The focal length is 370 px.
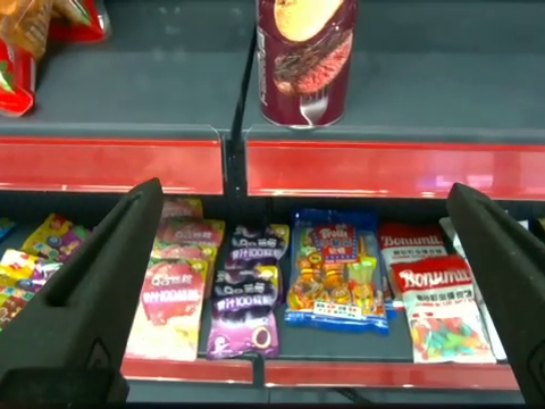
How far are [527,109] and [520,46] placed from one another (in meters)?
0.13

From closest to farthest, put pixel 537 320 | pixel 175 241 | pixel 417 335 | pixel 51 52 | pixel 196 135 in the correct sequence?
pixel 537 320 < pixel 196 135 < pixel 51 52 < pixel 417 335 < pixel 175 241

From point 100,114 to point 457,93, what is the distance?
28.7cm

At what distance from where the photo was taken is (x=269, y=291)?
24.35 inches

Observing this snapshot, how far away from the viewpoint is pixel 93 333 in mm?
78

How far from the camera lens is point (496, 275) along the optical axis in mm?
97

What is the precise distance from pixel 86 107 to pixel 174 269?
0.39 m

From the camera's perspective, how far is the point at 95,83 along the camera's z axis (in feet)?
1.08

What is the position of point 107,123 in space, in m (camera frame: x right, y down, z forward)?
(-0.125, -0.061, 0.284)

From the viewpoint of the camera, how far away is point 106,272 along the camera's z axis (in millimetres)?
87

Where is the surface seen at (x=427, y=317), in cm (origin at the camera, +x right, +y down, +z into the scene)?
(24.5, 17.9, 57.8)

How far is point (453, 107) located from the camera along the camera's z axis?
28.5cm

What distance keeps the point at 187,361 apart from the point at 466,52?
54.5cm

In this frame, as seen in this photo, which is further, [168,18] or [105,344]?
[168,18]

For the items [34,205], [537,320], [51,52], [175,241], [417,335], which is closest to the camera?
[537,320]

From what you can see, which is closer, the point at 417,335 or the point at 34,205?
the point at 417,335

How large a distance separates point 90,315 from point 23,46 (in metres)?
0.35

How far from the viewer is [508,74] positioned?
1.068ft

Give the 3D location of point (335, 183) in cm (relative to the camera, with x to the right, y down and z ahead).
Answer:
(4.5, -1.5, 26.5)

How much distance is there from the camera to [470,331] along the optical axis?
570 mm

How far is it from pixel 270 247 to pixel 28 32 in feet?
1.52

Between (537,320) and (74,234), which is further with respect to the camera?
(74,234)

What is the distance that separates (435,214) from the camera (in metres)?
0.71
